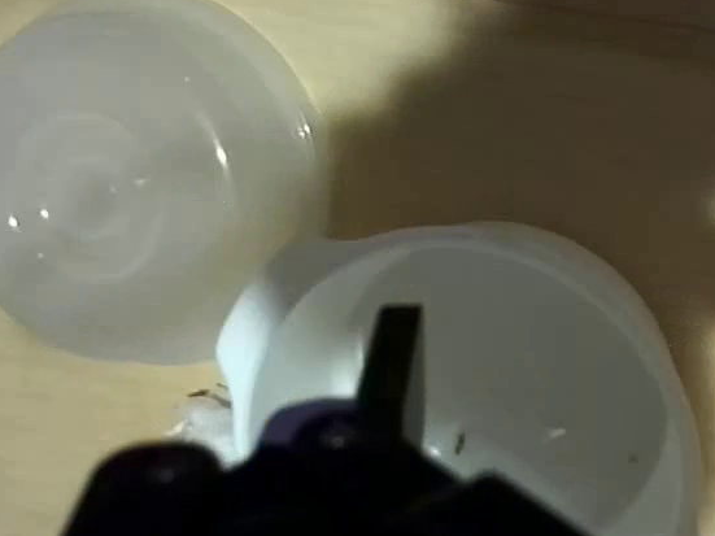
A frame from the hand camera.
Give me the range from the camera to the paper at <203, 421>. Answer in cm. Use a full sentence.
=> The paper at <203, 421> is at a depth of 54.9 cm.
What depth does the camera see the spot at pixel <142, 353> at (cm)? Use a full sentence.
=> From the lens, the spot at pixel <142, 353> is about 49.9 cm away.
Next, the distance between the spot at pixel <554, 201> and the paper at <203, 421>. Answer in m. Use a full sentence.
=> The spot at pixel <554, 201> and the paper at <203, 421> sit about 0.233 m from each other.
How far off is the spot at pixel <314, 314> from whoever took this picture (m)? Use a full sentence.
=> The spot at pixel <314, 314> sits 0.482 m from the camera.
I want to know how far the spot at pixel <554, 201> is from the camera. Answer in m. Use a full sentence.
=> From the lens, the spot at pixel <554, 201> is about 0.457 m away.
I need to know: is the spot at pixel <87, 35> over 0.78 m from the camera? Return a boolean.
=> false
